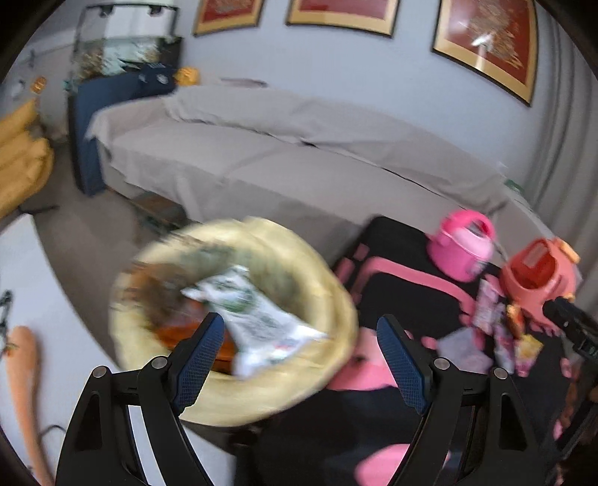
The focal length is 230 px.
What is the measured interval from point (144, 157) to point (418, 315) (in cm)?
116.5

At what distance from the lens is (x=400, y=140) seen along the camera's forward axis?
0.928 meters

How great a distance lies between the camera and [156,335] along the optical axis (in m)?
0.171

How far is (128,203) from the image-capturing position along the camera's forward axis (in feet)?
3.781

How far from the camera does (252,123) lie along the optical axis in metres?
1.166

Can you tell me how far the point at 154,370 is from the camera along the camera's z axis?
0.205ft

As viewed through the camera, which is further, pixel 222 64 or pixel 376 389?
pixel 222 64

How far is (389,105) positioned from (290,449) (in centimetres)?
143.7

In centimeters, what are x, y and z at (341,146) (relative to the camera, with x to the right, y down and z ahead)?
(20.9, -53.6, 105.6)

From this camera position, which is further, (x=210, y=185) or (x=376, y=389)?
(x=210, y=185)

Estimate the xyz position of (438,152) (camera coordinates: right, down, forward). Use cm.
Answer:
(66.0, -48.0, 87.5)

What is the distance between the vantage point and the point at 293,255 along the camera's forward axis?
0.941 ft

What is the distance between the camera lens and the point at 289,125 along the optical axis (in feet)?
3.621

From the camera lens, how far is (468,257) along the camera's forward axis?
29.7 cm

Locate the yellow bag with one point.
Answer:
(336, 329)

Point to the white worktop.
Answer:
(55, 337)

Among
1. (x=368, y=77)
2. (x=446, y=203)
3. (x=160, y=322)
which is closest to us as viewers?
(x=160, y=322)

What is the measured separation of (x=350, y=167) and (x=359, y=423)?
937mm

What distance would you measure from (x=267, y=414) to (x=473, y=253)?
35.8cm

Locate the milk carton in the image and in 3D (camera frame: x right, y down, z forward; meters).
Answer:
(257, 322), at (-0.040, 0.065, 0.207)
